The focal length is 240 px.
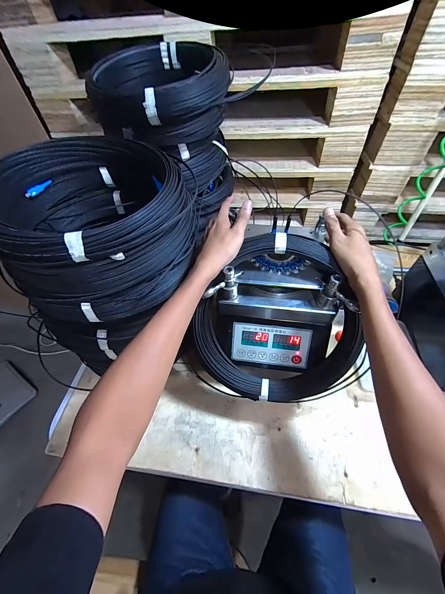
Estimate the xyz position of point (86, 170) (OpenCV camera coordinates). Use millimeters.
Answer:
(-263, -245, 467)

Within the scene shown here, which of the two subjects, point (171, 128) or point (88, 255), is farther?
point (171, 128)

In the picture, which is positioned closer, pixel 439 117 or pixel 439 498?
pixel 439 498

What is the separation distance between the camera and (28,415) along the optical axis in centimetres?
151.8

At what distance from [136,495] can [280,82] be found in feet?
5.025

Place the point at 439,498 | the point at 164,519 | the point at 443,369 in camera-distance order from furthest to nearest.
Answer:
1. the point at 164,519
2. the point at 443,369
3. the point at 439,498

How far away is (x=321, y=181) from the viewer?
0.835 meters

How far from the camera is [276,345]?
482 millimetres

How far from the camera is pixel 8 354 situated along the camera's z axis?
1.584 meters

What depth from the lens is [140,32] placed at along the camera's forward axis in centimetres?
62.3

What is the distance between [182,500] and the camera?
1.812ft

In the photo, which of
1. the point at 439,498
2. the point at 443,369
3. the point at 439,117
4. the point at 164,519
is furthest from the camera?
the point at 439,117

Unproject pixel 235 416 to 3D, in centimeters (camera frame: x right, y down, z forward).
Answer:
(2.8, 26.9, 54.2)

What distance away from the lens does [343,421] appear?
0.527 m

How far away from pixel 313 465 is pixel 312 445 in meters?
0.035

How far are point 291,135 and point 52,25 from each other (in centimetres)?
72.6

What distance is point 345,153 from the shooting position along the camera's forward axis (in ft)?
2.511

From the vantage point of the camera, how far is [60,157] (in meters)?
0.419

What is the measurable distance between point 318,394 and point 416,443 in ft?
0.648

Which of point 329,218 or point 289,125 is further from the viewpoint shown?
point 289,125

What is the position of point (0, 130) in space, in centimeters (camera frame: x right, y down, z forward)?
(-92.4, -69.5, 100.4)

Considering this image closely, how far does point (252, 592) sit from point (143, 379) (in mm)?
417

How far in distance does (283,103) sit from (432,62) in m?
0.418
